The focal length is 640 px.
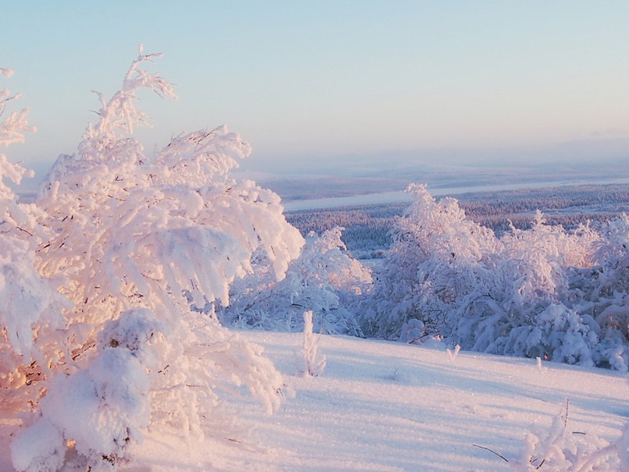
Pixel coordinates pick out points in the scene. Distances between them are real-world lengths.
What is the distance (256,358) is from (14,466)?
1.41 metres

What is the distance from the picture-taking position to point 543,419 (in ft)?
19.0

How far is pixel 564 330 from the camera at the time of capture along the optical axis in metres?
14.3

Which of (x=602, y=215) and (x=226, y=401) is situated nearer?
(x=226, y=401)

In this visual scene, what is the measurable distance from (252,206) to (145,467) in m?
1.60

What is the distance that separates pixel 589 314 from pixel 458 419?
37.5 feet

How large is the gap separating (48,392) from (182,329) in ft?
2.78

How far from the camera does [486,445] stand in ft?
15.6

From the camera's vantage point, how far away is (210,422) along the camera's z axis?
4.23m

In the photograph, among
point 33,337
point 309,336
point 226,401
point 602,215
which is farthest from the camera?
point 602,215

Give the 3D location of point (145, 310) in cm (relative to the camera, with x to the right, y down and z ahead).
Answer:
(-90, 40, 337)

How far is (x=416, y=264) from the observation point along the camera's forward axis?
67.6 feet

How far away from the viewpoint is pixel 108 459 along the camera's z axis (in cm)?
327

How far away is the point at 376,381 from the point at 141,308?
3380 millimetres

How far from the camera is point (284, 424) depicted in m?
4.61

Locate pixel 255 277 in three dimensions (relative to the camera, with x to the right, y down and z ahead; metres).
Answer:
(-1.98, 1.40, 21.36)

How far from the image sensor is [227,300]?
310 centimetres

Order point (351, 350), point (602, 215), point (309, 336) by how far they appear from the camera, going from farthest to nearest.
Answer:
point (602, 215) > point (351, 350) > point (309, 336)

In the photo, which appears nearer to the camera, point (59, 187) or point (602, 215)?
point (59, 187)

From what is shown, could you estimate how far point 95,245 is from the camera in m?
3.71

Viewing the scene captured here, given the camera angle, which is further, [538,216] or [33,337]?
[538,216]

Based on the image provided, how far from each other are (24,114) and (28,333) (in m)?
1.81

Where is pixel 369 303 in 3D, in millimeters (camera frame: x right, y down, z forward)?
(1861, 2324, 21678)
